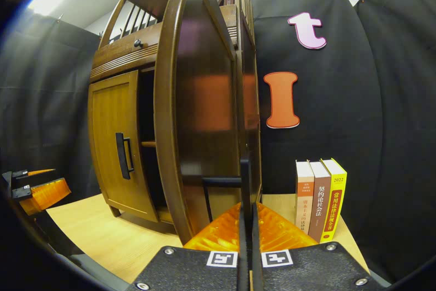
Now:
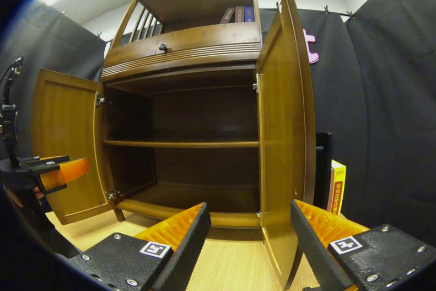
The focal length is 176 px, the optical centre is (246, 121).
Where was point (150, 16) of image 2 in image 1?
[142, 12]
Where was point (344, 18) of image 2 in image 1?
[353, 1]
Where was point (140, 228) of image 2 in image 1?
[132, 224]
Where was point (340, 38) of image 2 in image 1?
[349, 22]
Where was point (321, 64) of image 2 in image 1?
[328, 50]
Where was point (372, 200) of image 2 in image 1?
[384, 203]
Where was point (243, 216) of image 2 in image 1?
hidden
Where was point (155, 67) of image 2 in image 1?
[132, 65]
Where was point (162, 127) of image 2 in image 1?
hidden
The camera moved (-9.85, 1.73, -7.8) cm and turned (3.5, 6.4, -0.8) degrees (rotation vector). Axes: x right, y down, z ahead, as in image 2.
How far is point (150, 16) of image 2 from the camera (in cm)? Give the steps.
Same point in image 1: (142, 12)
Lens distortion: too large to triangulate
Depth by eye ≈ 74.8 cm
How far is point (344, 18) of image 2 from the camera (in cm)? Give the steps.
Same point in image 1: (353, 1)
Lens distortion: too large to triangulate
Depth by eye ≈ 102.9 cm
